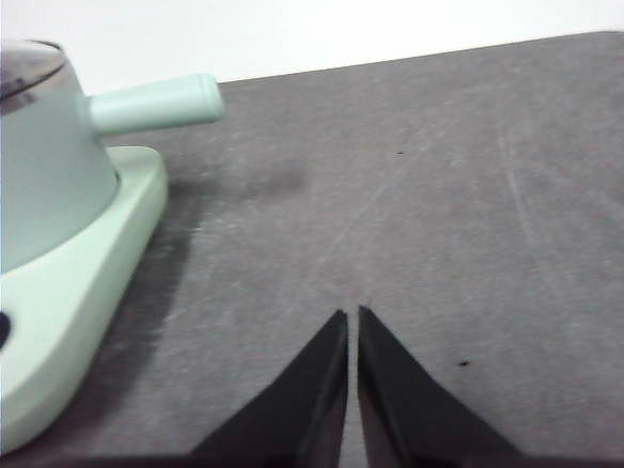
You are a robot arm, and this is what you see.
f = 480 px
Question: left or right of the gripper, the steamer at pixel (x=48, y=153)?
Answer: left

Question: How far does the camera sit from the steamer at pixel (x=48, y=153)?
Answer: 27.1 cm

